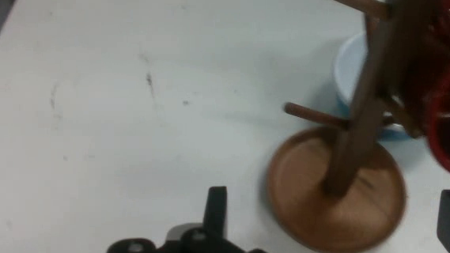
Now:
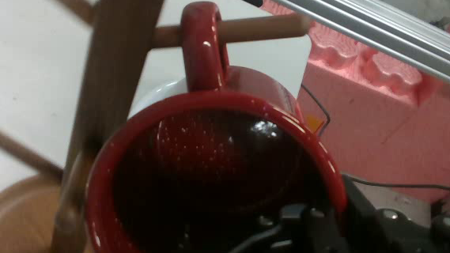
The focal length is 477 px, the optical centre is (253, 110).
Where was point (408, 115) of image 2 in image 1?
out of view
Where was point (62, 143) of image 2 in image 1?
[283, 111]
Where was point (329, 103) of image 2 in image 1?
hidden
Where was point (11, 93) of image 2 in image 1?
[230, 88]
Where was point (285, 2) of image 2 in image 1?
out of view
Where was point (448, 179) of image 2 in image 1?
out of view
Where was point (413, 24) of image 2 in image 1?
out of view
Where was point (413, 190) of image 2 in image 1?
out of view
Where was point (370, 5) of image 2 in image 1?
out of view
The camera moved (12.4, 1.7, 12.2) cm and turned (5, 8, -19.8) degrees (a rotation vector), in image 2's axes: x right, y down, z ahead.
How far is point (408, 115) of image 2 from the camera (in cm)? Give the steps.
Match in image 1: out of view, so can't triangulate
Depth: about 104.6 cm
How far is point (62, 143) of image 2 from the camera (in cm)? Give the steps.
Match in image 1: (283, 111)
Lens distortion: small
Corrected for the turn = (283, 111) rotated by (-5, -8, 19.8) degrees = (208, 151)
Shift in x = 208 - 62 = 146 px
Pixels from centre = 208 - 253 = -45 px
Depth = (focal length * move right - pixels from centre * move ahead) / shift = (477 * 12.4 - (-45) * 12.2) / 146 = (5914.8 - (-549)) / 146 = 6463.8 / 146 = 44.3 cm
